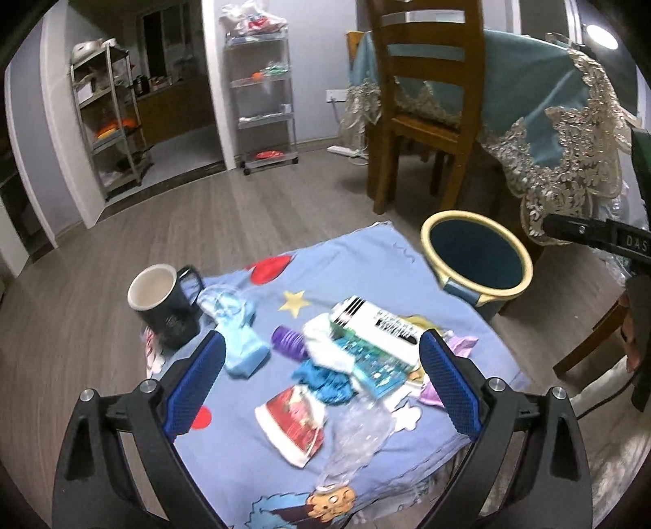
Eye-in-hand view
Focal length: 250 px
**Depth check: is the teal blister pack at [375, 363] in front of point [263, 180] from the camera's point of view?**
yes

**Depth check: is the bin at [477, 253] in front of the white box at [377, 322] from the camera's point of view?**
no

**Depth check: is the pale blue pouch at [243, 346] in front of the blue cloth at [366, 259] from the camera's point of view?**
yes

**Depth check: is the dark mug at [163, 305] in front of the purple cap at [288, 339] from the camera's point of view?**
yes

**Depth check: is point [393, 108] in front of the red-and-white wrapper at [293, 424] from the camera's point of view?**
no

**Depth check: is point [187, 101] in front of point [230, 363] from the camera's point of view?**
no

